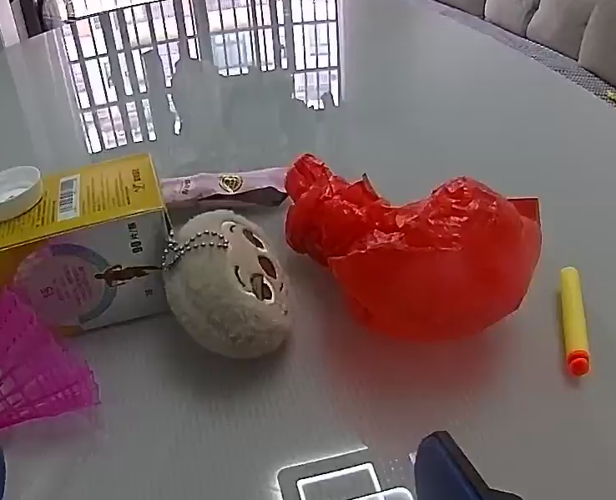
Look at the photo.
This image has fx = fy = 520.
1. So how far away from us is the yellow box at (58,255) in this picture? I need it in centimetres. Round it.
23 cm.
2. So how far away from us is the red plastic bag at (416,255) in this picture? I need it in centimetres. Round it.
20 cm.
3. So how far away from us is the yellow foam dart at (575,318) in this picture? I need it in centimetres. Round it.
25 cm.
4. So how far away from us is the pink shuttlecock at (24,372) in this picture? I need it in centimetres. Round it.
19 cm.
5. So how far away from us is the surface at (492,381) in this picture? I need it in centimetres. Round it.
24 cm.
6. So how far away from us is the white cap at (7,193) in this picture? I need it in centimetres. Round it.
23 cm.
